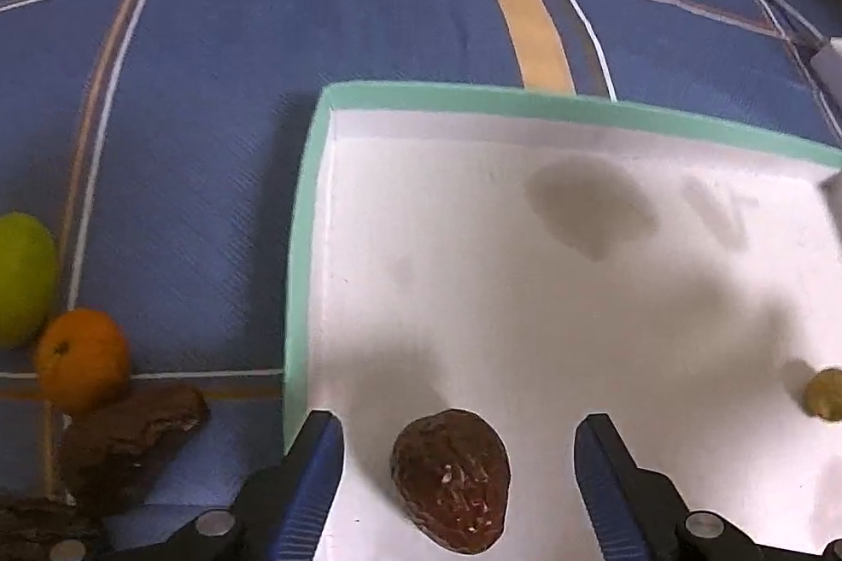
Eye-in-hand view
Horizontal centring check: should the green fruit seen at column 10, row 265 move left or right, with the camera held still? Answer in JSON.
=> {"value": "right"}
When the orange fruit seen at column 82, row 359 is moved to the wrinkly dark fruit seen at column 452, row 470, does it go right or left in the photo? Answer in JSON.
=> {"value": "right"}
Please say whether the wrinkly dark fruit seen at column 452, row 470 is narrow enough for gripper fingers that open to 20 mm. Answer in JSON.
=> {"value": false}
